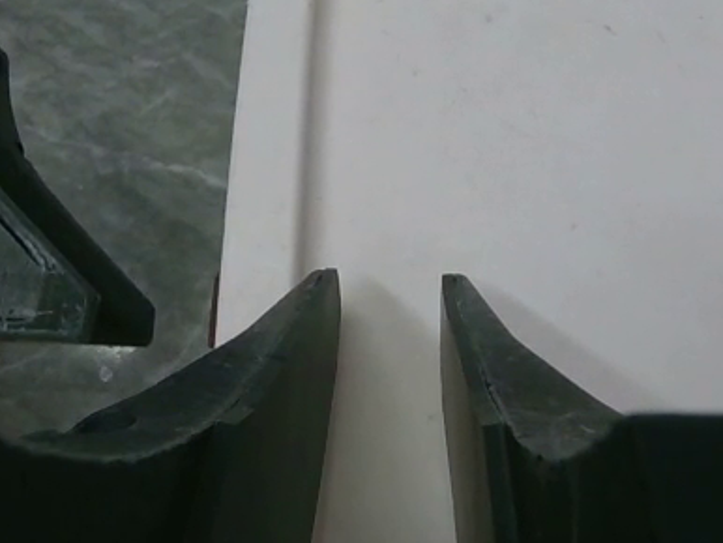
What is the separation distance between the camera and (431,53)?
0.186 meters

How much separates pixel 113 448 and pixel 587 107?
0.152 metres

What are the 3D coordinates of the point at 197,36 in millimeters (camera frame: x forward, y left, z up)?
(467, 105, 151)

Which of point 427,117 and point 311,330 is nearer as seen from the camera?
point 311,330

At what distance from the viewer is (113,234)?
421mm

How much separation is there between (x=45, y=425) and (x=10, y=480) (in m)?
0.379

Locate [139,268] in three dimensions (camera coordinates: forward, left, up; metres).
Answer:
(0.415, 0.121, 0.002)

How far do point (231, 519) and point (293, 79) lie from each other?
119 millimetres

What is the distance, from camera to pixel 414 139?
0.179 metres

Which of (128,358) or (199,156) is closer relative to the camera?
(128,358)

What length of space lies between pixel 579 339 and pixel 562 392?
0.082 meters

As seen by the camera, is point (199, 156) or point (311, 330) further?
point (199, 156)

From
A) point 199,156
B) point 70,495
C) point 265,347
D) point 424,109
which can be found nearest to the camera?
point 70,495

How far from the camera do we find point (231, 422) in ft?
0.253

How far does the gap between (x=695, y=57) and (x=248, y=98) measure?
11.9 cm

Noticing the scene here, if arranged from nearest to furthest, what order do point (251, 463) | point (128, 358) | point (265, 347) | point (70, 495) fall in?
1. point (70, 495)
2. point (251, 463)
3. point (265, 347)
4. point (128, 358)

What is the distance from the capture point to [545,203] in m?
0.175

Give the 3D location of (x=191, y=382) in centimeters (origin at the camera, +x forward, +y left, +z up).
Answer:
(9.2, 2.0, -1.3)

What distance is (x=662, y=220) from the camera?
173 millimetres

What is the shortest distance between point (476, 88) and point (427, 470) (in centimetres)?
9.3

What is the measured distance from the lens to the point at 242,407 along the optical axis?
8.3cm

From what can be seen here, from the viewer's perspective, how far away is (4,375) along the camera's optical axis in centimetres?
39.4

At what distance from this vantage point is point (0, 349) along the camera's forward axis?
39.8 centimetres
